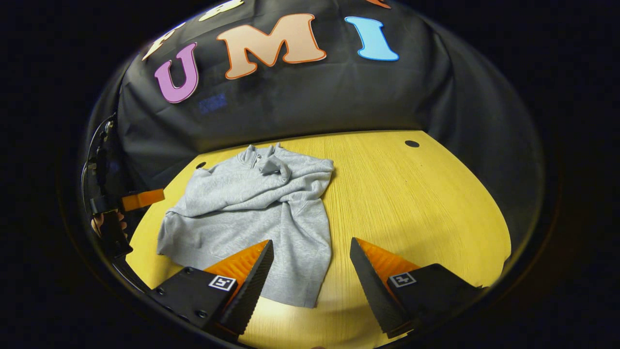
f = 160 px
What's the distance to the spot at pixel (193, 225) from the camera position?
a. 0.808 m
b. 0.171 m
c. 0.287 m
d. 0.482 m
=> c.
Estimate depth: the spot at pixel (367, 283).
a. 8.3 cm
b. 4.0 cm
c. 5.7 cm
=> a.
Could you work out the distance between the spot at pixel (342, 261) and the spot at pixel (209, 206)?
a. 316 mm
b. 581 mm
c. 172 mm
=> a.
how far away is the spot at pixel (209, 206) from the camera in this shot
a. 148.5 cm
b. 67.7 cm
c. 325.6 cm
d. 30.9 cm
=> d.
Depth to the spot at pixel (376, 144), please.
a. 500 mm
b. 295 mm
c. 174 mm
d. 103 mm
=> a.
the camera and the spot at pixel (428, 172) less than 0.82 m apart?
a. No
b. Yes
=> b.
